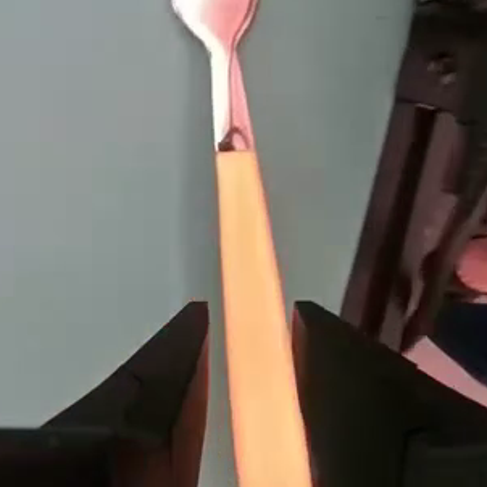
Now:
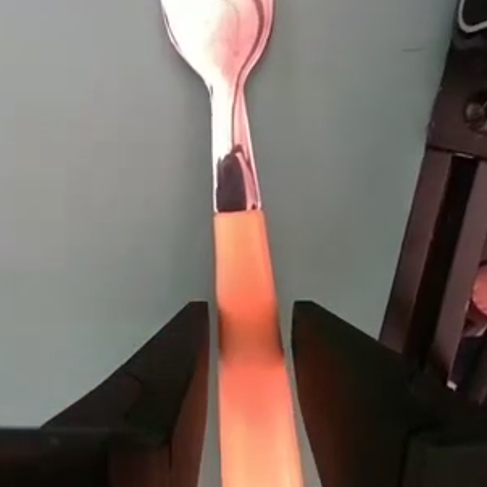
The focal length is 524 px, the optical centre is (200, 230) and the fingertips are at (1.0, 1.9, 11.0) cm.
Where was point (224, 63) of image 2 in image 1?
[220, 29]
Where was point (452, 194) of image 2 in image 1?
[416, 139]
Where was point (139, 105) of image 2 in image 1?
[150, 73]
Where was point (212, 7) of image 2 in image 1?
out of view
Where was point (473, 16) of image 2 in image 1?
out of view
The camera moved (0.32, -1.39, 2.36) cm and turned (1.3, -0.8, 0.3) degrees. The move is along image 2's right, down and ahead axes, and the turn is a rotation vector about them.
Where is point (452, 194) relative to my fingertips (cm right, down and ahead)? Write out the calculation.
Match in image 1: (416, 139)
Lens distortion: small
Without the rotation = (416, 139) rotated by (-1.3, 0.8, -0.3) degrees = (423, 150)
Disparity in y = 150 - 194 = -44 px
Pixels from centre = 150 - 230 = -80 px
Depth = (focal length * move down - pixels from centre * move ahead) / disparity = (524 * (-1.39) - (-80) * 2.36) / (-44) = (-728.36 - (-188.8)) / (-44) = -539.56 / (-44) = 12.3 cm
Right of the camera = (x - centre x) * depth / focal length = (452 - 200) * 12.3 / 524 = 5.9 cm
Down from the camera = (y - centre y) * depth / focal length = (194 - 230) * 12.3 / 524 = -0.8 cm
From the fingertips = (right, down, depth) - fingertips = (5.9, -0.8, 12.3) - (1.0, 1.9, 11.0) = (4.9, -2.7, 1.3) cm
Would the fingertips close on that exact spot? no
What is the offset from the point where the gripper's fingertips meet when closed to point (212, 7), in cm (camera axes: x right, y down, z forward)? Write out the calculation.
Match in image 1: out of view, so can't triangulate
Depth: about 10.5 cm
Right of the camera = (x - centre x) * depth / focal length = (212 - 200) * 10.5 / 524 = 0.2 cm
Down from the camera = (y - centre y) * depth / focal length = (7 - 230) * 10.5 / 524 = -4.5 cm
From the fingertips = (right, down, depth) - fingertips = (0.2, -4.5, 10.5) - (1.0, 1.9, 11.0) = (-0.8, -6.4, -0.5) cm
Would the fingertips close on that exact spot? no
